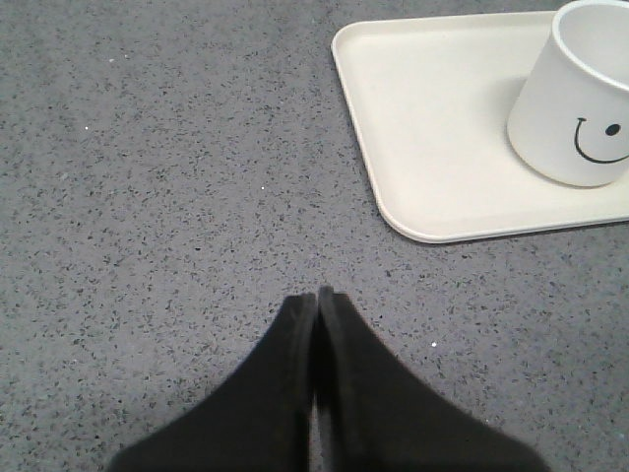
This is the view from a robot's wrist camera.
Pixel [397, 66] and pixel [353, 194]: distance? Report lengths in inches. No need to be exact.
5 inches.
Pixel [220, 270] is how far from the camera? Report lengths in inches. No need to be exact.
11 inches.
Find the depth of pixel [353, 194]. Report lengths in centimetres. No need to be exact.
32 centimetres.
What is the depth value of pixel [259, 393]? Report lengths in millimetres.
75 millimetres.
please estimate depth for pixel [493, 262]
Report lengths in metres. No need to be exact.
0.30 metres.
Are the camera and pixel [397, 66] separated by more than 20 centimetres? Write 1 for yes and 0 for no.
1
